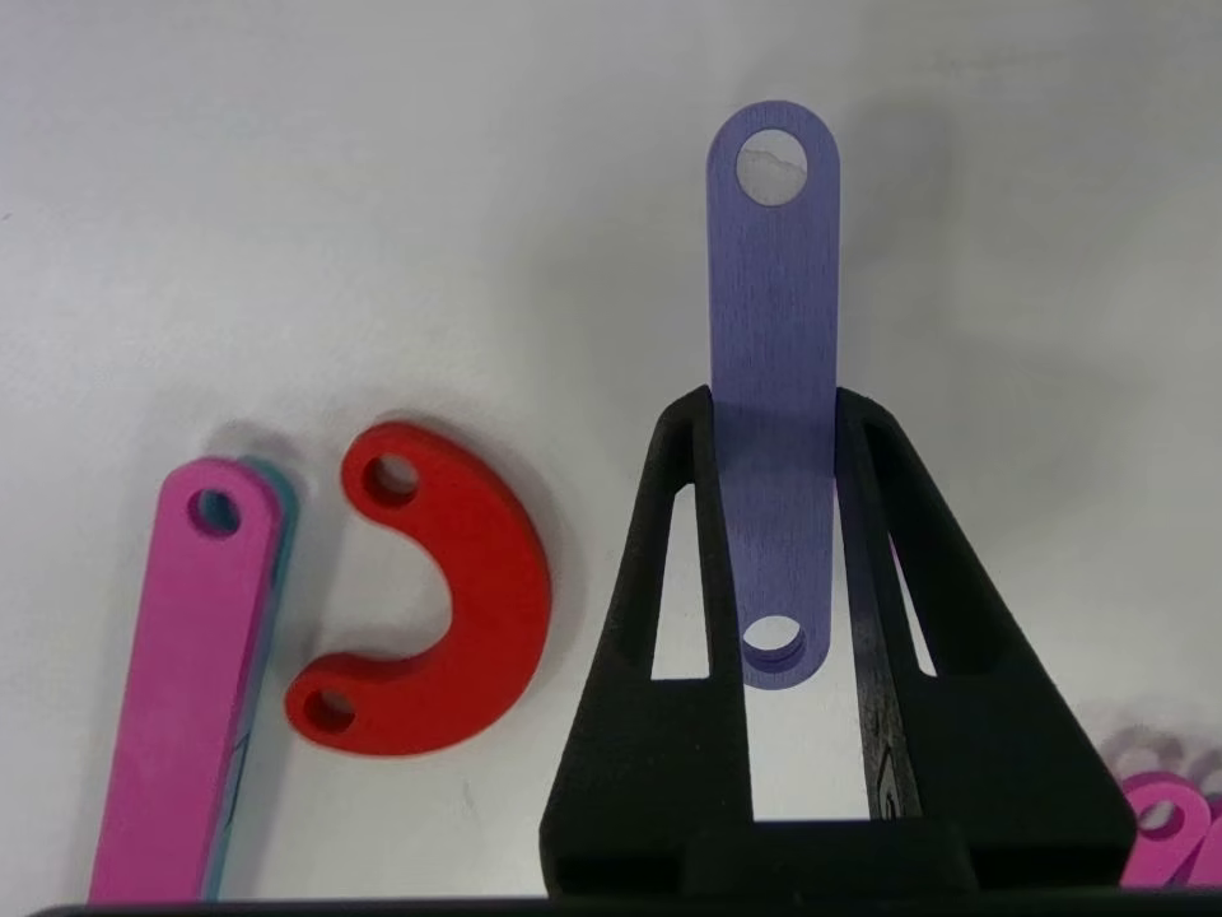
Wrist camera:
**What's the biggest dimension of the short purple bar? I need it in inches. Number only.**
3.6

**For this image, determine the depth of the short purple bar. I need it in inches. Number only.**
4.8

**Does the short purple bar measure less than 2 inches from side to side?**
yes

